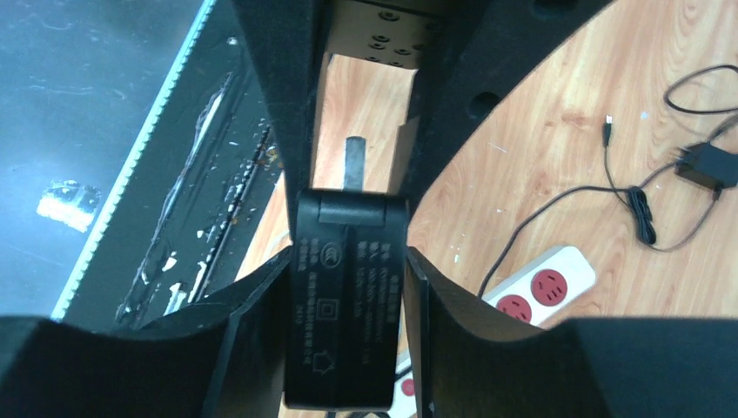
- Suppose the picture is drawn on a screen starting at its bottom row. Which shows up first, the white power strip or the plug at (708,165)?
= the white power strip
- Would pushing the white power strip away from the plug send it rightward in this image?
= no
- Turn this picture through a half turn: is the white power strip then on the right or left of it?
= left
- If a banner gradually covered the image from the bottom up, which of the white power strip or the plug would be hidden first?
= the white power strip
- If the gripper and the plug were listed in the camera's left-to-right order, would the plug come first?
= no
